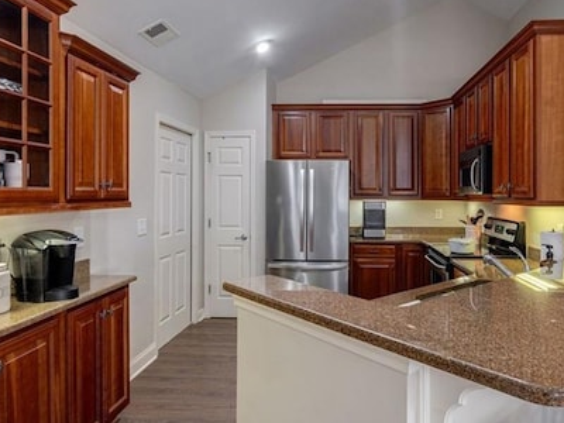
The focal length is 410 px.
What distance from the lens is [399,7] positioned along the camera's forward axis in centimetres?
448

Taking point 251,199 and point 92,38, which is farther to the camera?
point 251,199

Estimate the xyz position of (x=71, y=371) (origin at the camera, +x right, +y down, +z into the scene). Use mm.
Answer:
(-1015, 777, 2084)

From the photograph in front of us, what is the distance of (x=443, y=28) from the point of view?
4839 millimetres

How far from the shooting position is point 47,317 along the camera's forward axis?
194cm

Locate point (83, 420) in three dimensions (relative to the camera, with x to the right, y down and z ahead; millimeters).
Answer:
(-1001, 1068, 2187)

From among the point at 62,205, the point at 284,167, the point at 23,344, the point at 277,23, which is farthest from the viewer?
the point at 284,167

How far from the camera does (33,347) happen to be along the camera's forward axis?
1852mm

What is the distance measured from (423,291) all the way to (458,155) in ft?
9.52

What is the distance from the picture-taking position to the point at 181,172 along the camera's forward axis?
4.27 metres

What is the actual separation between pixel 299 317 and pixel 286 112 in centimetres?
393

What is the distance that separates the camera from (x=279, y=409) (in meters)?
1.31

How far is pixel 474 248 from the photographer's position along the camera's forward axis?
358cm

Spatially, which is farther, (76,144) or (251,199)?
(251,199)

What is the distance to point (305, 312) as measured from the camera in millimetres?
1121

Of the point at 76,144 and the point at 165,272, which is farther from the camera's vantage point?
the point at 165,272

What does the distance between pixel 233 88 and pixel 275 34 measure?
0.97 m

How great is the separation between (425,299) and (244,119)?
355 cm

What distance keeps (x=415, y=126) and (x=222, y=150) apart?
2250 millimetres

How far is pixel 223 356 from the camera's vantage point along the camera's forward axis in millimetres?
3659

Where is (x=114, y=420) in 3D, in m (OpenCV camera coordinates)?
(-0.96, 1.22, 2.48)

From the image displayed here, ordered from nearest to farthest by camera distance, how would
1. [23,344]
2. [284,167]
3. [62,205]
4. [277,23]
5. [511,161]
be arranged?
[23,344] → [62,205] → [511,161] → [277,23] → [284,167]

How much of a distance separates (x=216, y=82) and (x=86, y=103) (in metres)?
2.12
